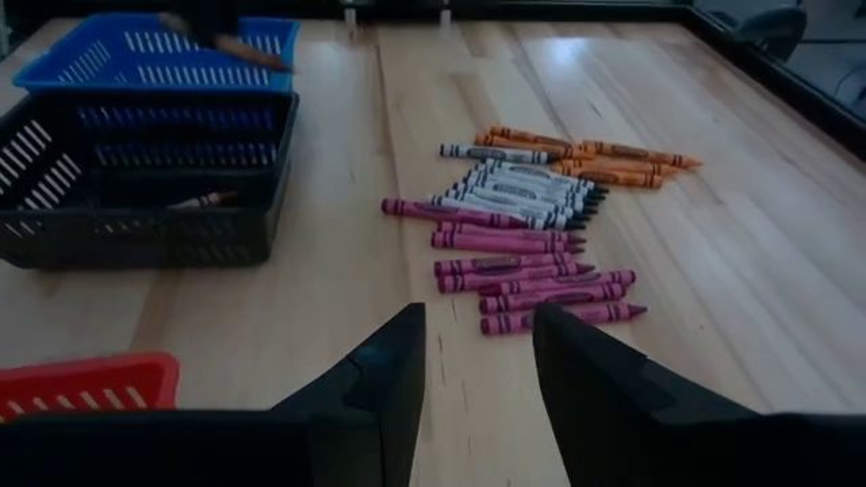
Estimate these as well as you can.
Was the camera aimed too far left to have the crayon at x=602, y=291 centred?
Yes
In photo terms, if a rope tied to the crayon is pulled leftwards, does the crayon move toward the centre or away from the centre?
Toward the centre
